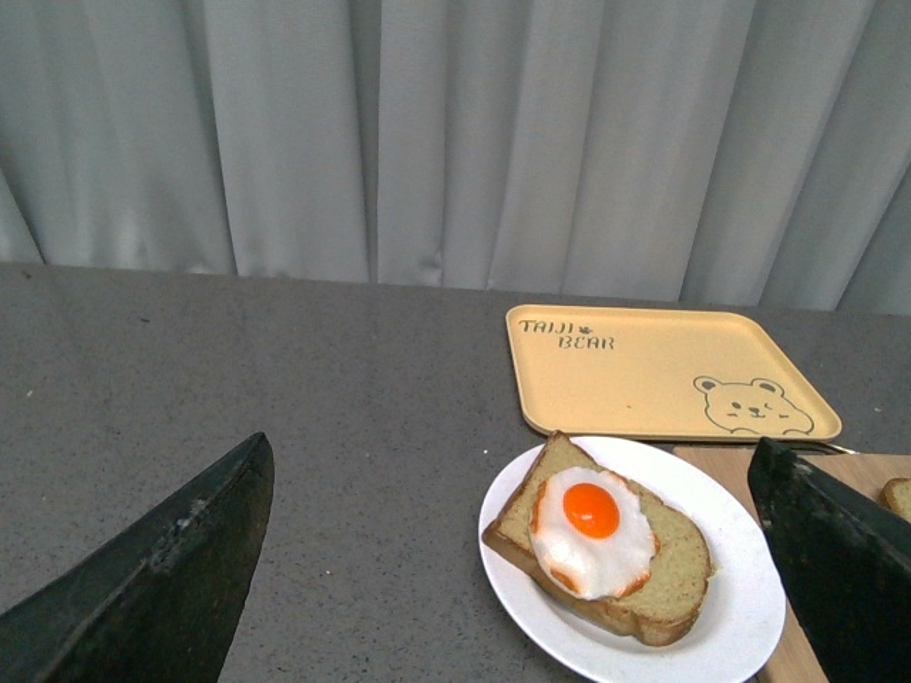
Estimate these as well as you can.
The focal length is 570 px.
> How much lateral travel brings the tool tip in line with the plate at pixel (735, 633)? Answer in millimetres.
From here, 164 millimetres right.
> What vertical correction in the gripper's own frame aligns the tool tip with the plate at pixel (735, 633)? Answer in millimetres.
Go 254 millimetres down.
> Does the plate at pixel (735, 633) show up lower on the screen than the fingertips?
Yes.
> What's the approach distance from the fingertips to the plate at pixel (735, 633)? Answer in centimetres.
Approximately 13.4 centimetres.
